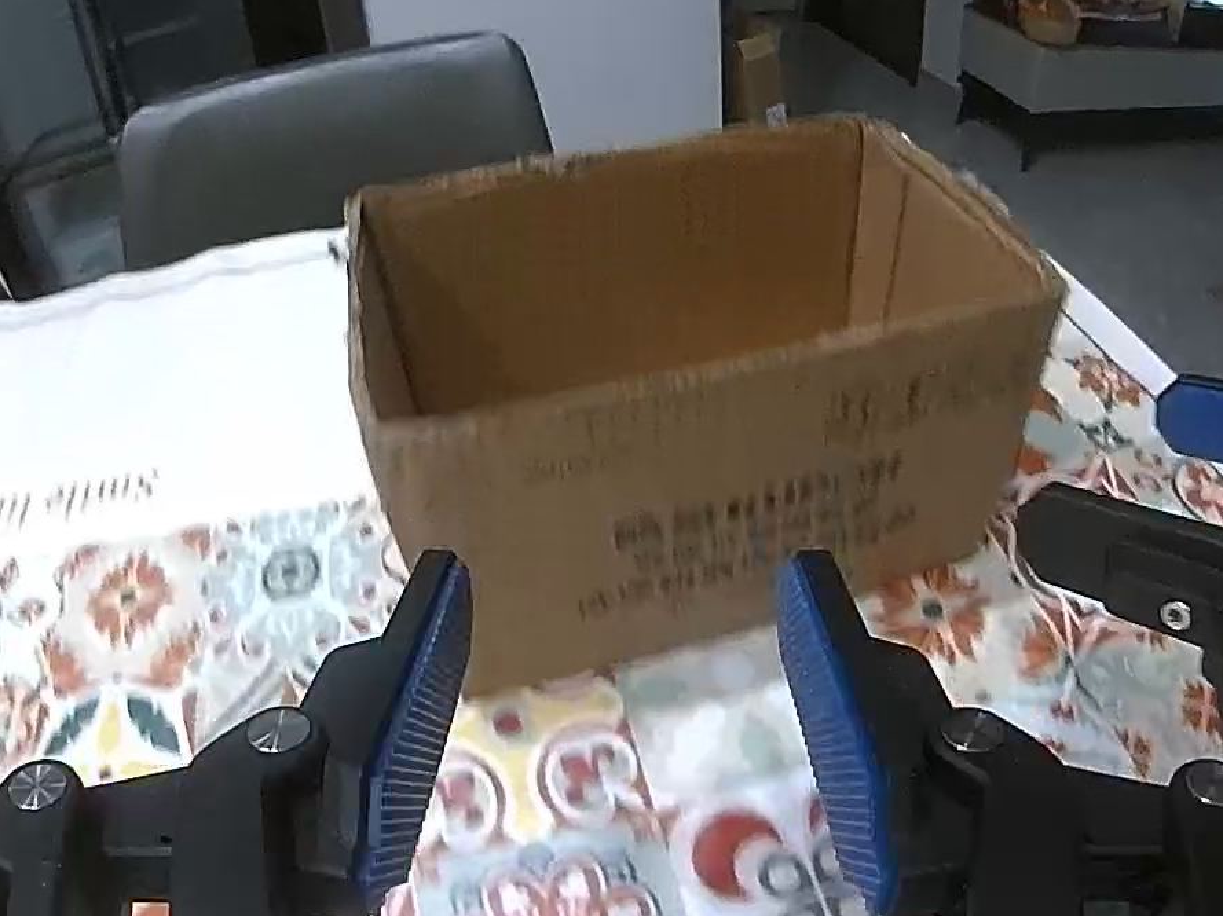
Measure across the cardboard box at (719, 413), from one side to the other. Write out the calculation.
True span ≈ 19.9 cm
Edges: (674, 143), (755, 622)
Span in pixels = √((755 − 674)² + (622 − 143)²) = 486 px
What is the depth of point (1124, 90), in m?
2.082
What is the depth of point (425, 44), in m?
0.654
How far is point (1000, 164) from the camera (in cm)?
222.1
